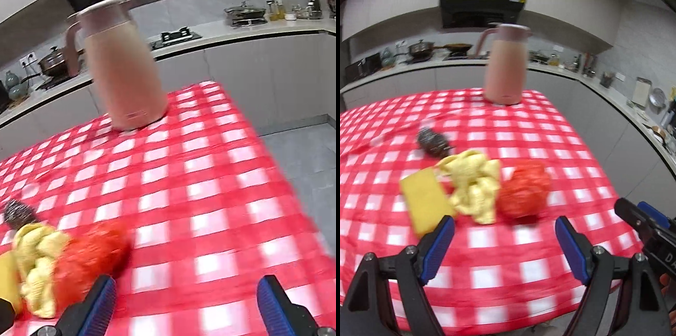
The surface at (x=108, y=100) has a depth from the camera of 0.495 m.
The surface at (x=5, y=291) has a depth from the camera of 0.246 m.
The surface at (x=82, y=62) has a depth from the camera of 1.947 m.
The surface at (x=260, y=207) has a depth from the camera of 0.271 m.
The surface at (x=149, y=40) has a depth from the camera of 1.869 m.
The surface at (x=141, y=128) has a depth from the camera of 0.515 m.
